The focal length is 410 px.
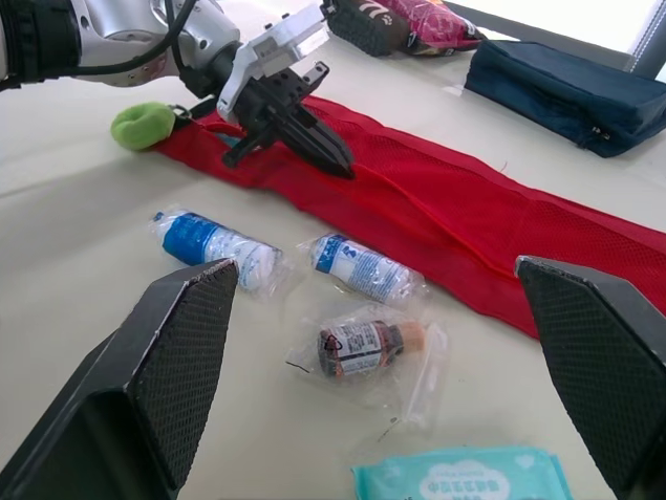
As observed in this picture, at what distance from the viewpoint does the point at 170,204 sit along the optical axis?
1.097 ft

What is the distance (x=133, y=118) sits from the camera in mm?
371

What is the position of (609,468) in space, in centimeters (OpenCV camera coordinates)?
(4.8, 3.8, 6.9)

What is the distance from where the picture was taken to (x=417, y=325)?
0.260 m

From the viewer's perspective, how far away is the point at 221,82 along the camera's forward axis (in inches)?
13.17

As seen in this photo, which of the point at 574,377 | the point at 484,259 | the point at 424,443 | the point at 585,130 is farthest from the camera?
the point at 585,130

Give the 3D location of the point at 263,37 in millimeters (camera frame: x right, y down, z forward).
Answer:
(-49, -150, 283)

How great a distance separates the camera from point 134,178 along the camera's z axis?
0.356 metres

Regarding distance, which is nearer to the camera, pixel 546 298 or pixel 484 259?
pixel 546 298

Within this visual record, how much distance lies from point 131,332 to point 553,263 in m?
0.087

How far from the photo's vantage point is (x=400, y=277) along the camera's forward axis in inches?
10.75

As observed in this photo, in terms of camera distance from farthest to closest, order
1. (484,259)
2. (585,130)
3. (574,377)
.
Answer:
(585,130) → (484,259) → (574,377)

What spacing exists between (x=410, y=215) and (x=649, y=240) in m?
0.195

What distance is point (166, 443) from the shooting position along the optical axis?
64 mm

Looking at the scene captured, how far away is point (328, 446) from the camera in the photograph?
207 millimetres

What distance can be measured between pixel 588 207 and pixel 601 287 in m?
0.376

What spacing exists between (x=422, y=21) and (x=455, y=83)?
4.31 inches

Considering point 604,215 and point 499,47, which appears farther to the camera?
point 499,47

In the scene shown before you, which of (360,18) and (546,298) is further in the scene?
(360,18)

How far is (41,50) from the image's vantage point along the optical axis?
0.274m

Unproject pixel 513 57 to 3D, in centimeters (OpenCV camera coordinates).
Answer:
(23.2, -24.8, 51.6)

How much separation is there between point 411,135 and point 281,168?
0.455ft
